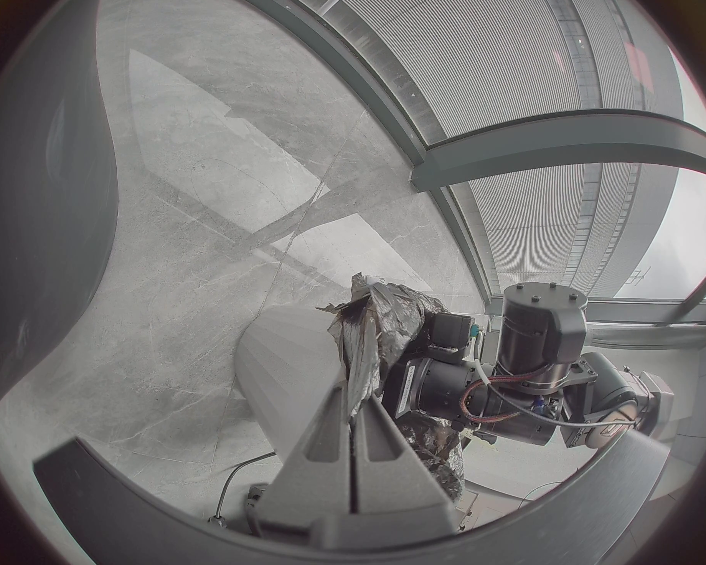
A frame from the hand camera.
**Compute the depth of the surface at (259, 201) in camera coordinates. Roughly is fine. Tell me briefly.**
The camera is separated from the surface at (259, 201) by 29 centimeters.

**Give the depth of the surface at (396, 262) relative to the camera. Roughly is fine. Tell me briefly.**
Along the camera's viewing axis, the surface at (396, 262) is 56 centimeters out.

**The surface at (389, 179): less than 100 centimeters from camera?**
yes

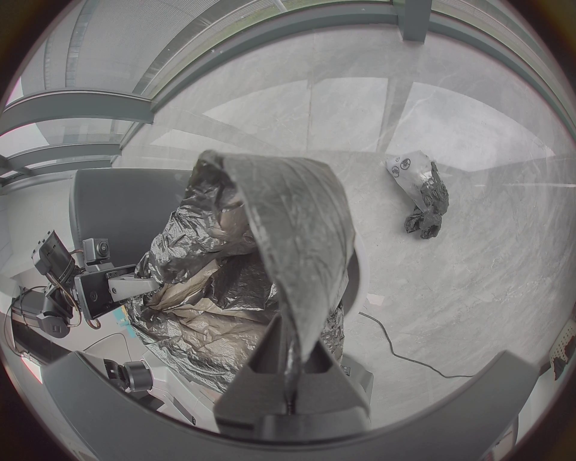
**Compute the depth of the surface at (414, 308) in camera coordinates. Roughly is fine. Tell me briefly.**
The camera is separated from the surface at (414, 308) by 33 centimeters.

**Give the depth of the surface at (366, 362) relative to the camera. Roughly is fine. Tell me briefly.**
Along the camera's viewing axis, the surface at (366, 362) is 42 centimeters out.

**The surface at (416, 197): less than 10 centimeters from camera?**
no

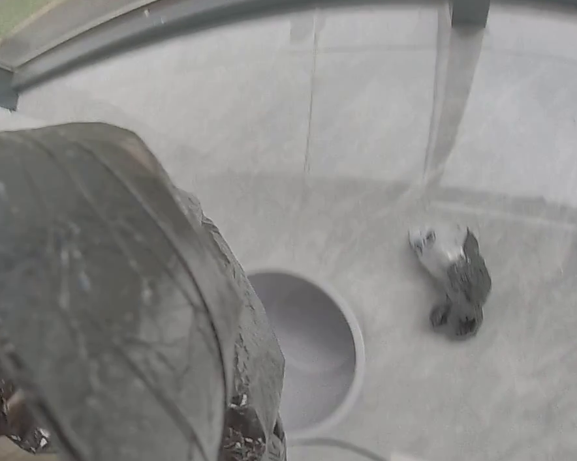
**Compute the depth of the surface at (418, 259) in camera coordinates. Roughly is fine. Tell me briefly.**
The camera is separated from the surface at (418, 259) by 59 centimeters.

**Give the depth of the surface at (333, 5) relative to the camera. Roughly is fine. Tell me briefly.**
Along the camera's viewing axis, the surface at (333, 5) is 68 centimeters out.

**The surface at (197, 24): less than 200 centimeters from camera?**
yes

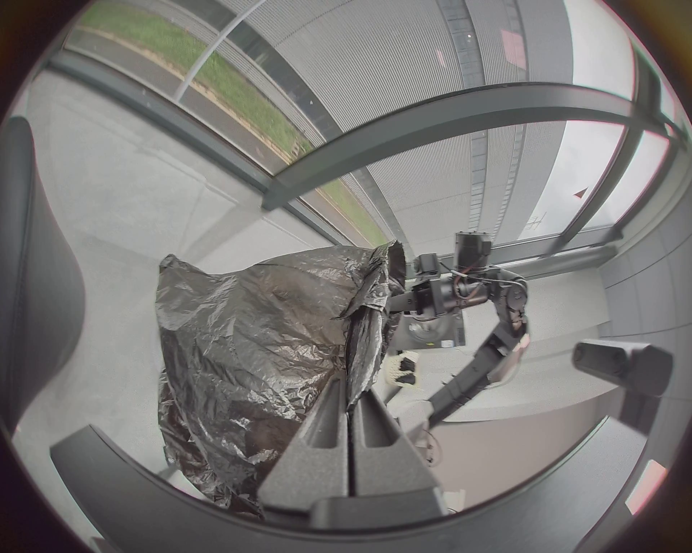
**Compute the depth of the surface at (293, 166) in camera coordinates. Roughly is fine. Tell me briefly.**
The camera is separated from the surface at (293, 166) by 71 centimeters.

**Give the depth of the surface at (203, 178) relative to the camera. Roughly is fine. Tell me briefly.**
Along the camera's viewing axis, the surface at (203, 178) is 55 centimeters out.

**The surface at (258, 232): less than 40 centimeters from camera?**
no

